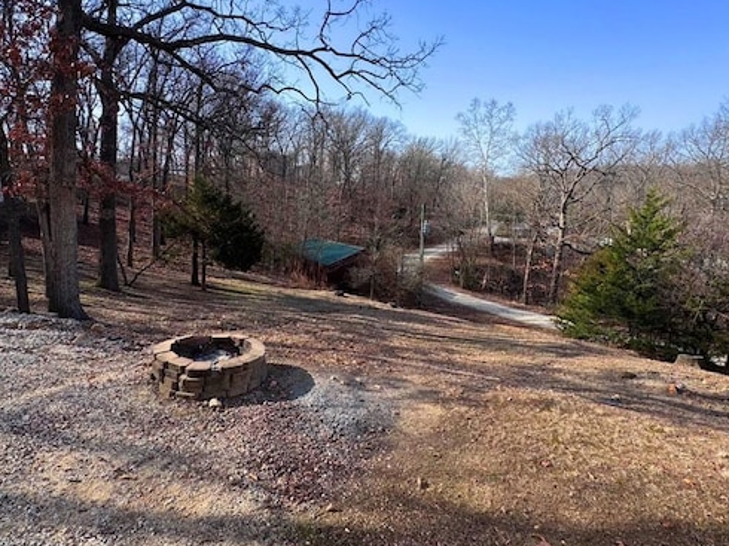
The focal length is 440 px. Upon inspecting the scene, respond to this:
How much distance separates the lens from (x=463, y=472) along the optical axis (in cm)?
348

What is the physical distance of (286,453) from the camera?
357 centimetres

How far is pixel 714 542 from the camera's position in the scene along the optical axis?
9.30 feet

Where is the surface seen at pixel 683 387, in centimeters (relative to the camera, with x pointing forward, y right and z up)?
(584, 407, -144)

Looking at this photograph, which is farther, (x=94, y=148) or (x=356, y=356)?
(x=94, y=148)

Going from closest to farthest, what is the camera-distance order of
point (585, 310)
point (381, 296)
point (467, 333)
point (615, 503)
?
point (615, 503) < point (467, 333) < point (585, 310) < point (381, 296)

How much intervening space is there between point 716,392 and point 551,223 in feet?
62.0

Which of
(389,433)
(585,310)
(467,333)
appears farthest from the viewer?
(585,310)

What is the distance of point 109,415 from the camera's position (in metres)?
3.79

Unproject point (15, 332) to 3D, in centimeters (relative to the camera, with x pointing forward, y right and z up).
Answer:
(546, -433, -73)

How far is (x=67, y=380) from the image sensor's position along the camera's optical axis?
14.3ft

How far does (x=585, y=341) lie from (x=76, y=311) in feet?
36.5

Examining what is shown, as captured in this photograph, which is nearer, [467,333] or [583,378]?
[583,378]

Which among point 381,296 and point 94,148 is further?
point 381,296

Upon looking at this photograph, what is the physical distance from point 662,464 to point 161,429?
406cm

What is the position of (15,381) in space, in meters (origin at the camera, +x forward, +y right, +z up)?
(4.17, -3.28, -1.01)

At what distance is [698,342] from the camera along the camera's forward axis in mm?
10333

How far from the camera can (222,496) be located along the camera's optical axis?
2.98m

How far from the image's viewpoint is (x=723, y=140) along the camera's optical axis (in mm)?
21941

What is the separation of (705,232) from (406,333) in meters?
10.5

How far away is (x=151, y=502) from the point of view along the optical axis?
9.31 feet

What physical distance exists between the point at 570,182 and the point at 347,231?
12626 mm

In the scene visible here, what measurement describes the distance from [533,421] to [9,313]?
23.2ft
